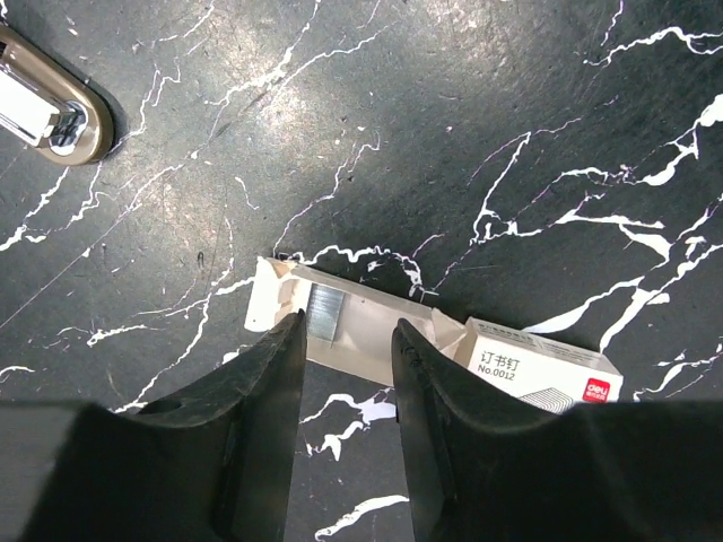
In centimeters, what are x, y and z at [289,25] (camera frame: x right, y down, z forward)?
(-2.0, -8.0, 14.1)

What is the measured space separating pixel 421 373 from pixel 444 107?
92mm

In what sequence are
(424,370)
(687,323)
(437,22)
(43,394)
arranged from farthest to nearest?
(43,394)
(687,323)
(437,22)
(424,370)

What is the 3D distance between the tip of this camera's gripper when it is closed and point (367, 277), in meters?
0.025

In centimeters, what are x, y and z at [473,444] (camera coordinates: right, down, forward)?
(1.4, 1.9, 4.9)

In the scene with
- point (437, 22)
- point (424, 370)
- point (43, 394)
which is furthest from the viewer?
point (43, 394)

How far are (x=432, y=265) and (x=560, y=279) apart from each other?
0.155 feet

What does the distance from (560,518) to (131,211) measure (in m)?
0.166

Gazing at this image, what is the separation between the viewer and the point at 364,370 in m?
0.170

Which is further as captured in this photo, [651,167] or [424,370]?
[651,167]

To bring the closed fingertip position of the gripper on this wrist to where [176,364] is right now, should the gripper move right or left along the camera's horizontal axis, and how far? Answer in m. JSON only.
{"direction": "left", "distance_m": 0.071}

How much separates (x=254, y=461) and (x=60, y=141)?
0.130 m

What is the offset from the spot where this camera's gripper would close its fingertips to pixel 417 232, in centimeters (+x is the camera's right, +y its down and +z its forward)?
(2.5, -3.4, 0.9)

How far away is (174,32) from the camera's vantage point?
0.470 ft

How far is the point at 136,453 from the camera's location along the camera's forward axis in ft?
0.138

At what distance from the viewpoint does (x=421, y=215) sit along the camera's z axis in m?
0.157

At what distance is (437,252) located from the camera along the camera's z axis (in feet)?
0.526

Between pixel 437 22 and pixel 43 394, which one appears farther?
pixel 43 394

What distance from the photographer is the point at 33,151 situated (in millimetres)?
158

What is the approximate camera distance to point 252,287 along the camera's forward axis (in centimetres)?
16.9

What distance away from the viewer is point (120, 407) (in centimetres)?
19.0

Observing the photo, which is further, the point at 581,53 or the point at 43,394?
the point at 43,394

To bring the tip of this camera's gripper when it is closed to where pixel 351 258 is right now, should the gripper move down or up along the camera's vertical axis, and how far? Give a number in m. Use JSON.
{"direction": "up", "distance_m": 0.025}

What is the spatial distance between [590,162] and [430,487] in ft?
0.404

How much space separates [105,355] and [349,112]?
0.454 ft

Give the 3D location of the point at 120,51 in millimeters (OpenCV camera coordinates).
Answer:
(-78, -74, 146)

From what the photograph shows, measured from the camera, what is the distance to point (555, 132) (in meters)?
0.146
